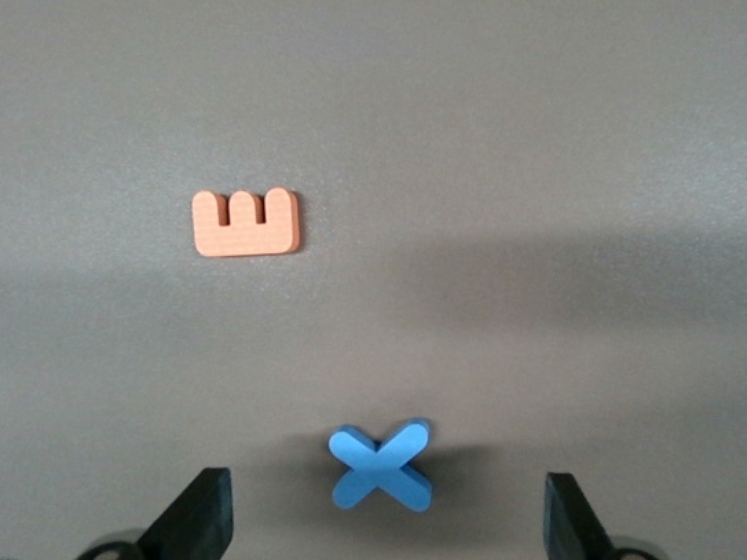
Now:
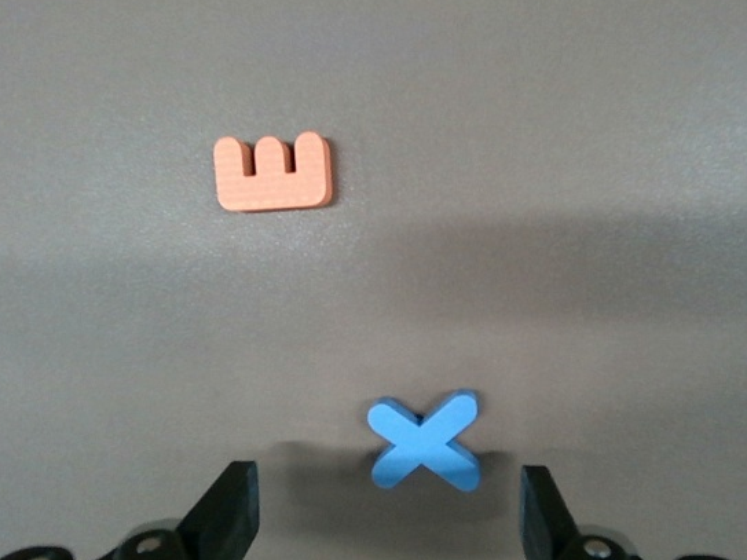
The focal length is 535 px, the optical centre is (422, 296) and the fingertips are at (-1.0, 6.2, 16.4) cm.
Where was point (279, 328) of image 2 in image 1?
[251, 361]
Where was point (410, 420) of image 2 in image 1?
[368, 446]
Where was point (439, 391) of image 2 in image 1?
[396, 419]
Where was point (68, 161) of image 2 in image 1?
[58, 208]
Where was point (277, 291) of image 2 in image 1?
[248, 327]
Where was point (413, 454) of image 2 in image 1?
[370, 477]
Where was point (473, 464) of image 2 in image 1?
[426, 487]
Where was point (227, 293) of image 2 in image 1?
[203, 329]
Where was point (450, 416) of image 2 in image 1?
[405, 442]
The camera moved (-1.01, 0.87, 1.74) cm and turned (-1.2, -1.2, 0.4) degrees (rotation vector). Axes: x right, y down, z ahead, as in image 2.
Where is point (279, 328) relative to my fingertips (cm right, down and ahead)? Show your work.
In image 1: (251, 361)
Lens distortion: small
Without the rotation = (251, 361) rotated by (1.2, 1.2, -0.4) degrees = (264, 350)
Parallax in y = 350 - 328 = 22 px
Pixels from centre = 350 - 296 = 54 px
Depth = (focal length * move down - pixels from centre * move ahead) / parallax = (535 * 0.87 - 54 * 1.74) / 22 = (465.45 - 93.96) / 22 = 371.49 / 22 = 16.9 cm
Right of the camera = (x - centre x) * depth / focal length = (279 - 422) * 16.9 / 535 = -4.5 cm
Down from the camera = (y - centre y) * depth / focal length = (328 - 296) * 16.9 / 535 = 1.0 cm
From the fingertips = (right, down, depth) - fingertips = (-4.5, 1.0, 16.9) - (-1.0, 6.2, 16.4) = (-3.5, -5.2, 0.5) cm
Between the fingers? no
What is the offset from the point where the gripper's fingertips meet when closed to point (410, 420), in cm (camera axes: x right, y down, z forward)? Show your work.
In image 1: (368, 446)
Lens distortion: small
Without the rotation = (368, 446) rotated by (1.2, 1.2, -0.4) degrees = (381, 434)
Parallax in x = 381 - 410 = -29 px
Pixels from centre = 381 - 422 = -41 px
Depth = (focal length * move right - pixels from centre * move ahead) / parallax = (535 * (-1.01) - (-41) * 1.74) / (-29) = (-540.35 - (-71.34)) / (-29) = -469.01 / (-29) = 16.2 cm
Right of the camera = (x - centre x) * depth / focal length = (410 - 422) * 16.2 / 535 = -0.4 cm
Down from the camera = (y - centre y) * depth / focal length = (420 - 296) * 16.2 / 535 = 3.8 cm
From the fingertips = (right, down, depth) - fingertips = (-0.4, 3.8, 16.2) - (-1.0, 6.2, 16.4) = (0.6, -2.4, -0.2) cm
Between the fingers? no
